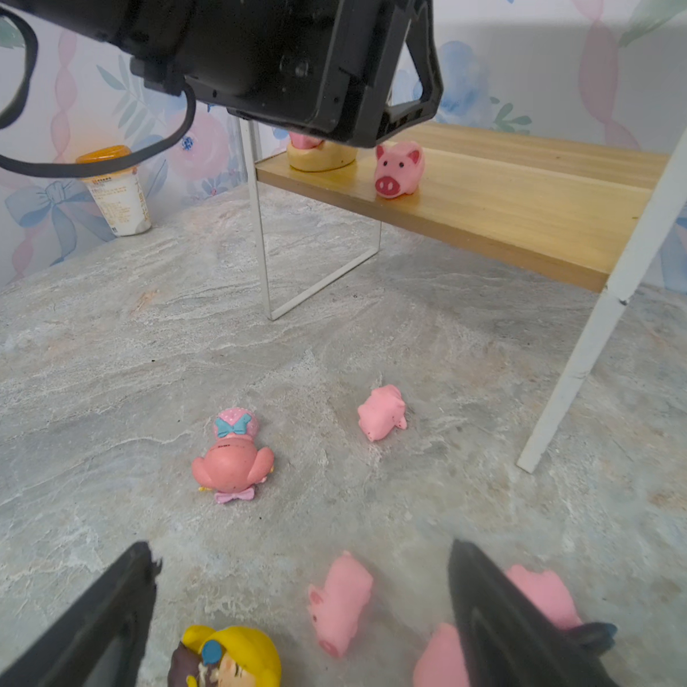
Question: After rotating the photo 90 degrees clockwise, is the pig @ (337, 604) higher or lower than the yellow-haired doll @ (230, 656)?
Answer: Lower

Question: Turn this picture upside down. Is the pig @ (337, 604) then on the left or right of the yellow-haired doll @ (230, 656)?
Answer: Left

